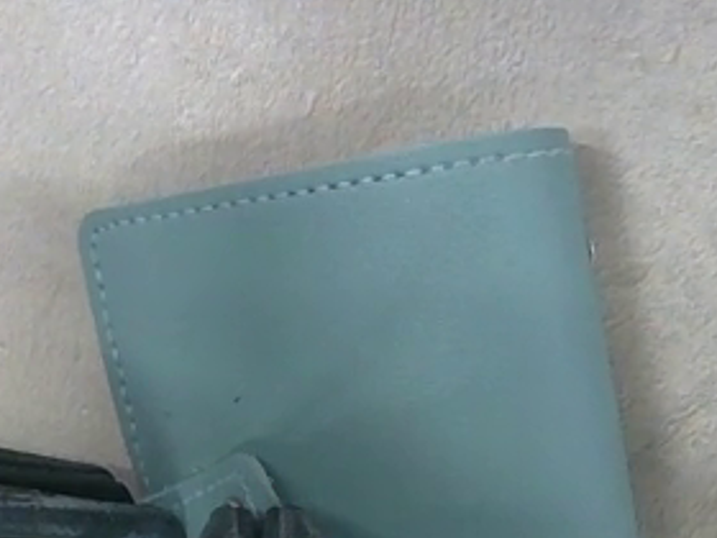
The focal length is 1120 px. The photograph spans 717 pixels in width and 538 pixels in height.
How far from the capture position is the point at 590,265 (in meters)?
0.144

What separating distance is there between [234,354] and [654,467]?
5.9 centimetres

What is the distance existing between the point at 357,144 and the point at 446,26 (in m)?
0.020

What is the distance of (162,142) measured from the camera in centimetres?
17.3

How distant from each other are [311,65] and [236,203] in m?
0.024

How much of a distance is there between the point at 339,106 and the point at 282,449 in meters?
0.049

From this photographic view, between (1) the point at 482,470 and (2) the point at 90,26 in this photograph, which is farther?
(2) the point at 90,26

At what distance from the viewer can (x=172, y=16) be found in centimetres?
16.9

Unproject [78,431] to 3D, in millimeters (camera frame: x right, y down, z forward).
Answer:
(-49, 28, 187)

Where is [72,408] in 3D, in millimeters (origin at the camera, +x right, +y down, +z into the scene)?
(-49, 24, 187)

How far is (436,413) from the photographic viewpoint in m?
0.144

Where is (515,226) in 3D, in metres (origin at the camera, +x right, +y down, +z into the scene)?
(0.019, -0.005, 0.141)

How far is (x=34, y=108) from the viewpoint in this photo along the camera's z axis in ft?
0.596

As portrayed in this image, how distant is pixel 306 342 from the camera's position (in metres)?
0.150

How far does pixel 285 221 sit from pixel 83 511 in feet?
0.154

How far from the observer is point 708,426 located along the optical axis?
146 mm

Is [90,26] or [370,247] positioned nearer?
[370,247]

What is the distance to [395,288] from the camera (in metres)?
0.145

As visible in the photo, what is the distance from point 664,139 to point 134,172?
8.0cm

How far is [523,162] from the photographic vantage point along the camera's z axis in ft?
0.463
